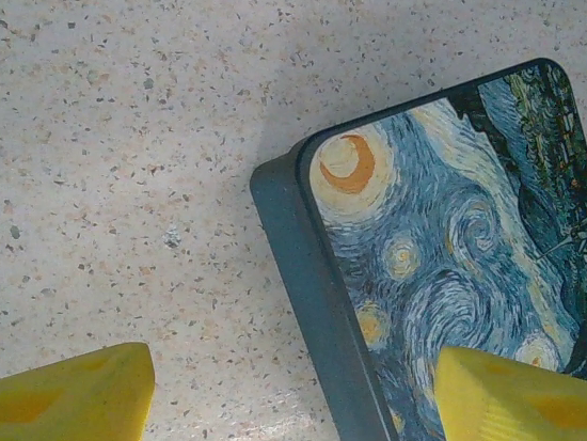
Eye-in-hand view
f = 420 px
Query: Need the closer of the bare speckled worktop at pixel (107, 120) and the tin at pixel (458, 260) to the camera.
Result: the tin
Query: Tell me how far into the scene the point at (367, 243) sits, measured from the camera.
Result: 14.1 centimetres
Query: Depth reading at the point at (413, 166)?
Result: 14.6 centimetres
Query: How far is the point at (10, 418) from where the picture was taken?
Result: 6.8 centimetres
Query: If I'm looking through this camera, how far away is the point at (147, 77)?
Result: 18.7 centimetres
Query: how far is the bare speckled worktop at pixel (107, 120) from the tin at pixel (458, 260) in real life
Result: 15.7 centimetres
